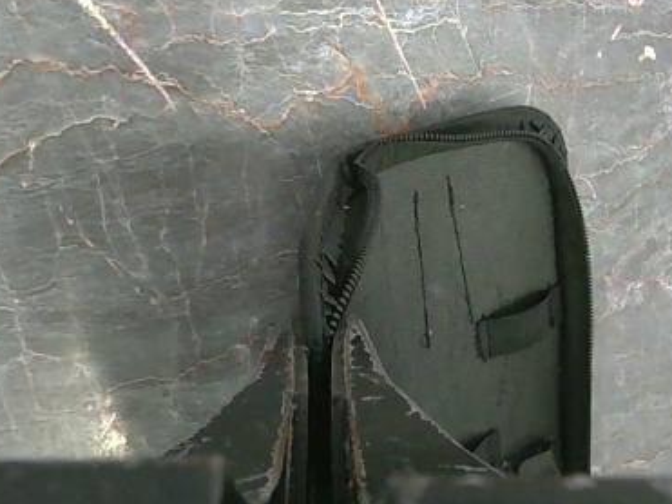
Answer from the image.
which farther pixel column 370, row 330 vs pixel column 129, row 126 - pixel column 370, row 330
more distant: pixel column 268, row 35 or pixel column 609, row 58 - pixel column 609, row 58
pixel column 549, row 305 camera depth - 11.0 inches
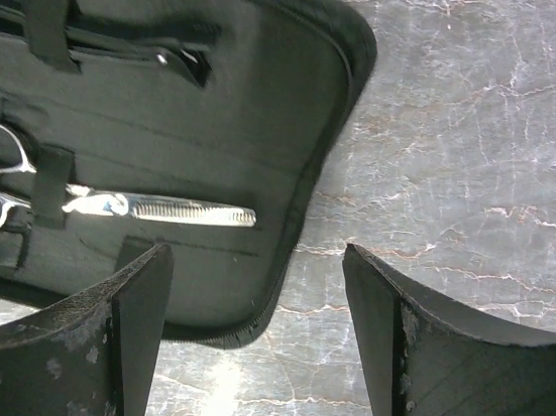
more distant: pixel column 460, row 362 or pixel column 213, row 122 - pixel column 213, row 122
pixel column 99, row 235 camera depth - 8.4 inches
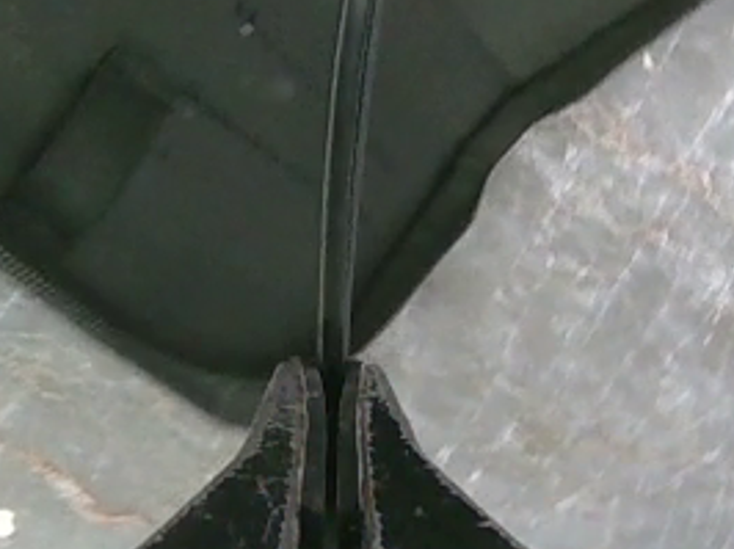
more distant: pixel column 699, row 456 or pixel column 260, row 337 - pixel column 699, row 456
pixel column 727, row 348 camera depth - 12.3 inches
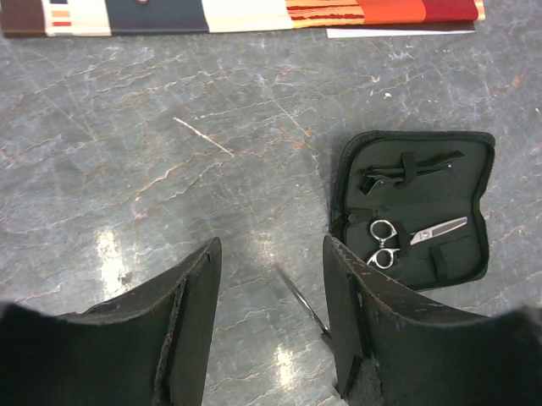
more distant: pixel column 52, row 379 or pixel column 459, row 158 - pixel column 459, row 158
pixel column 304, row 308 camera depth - 14.1 inches
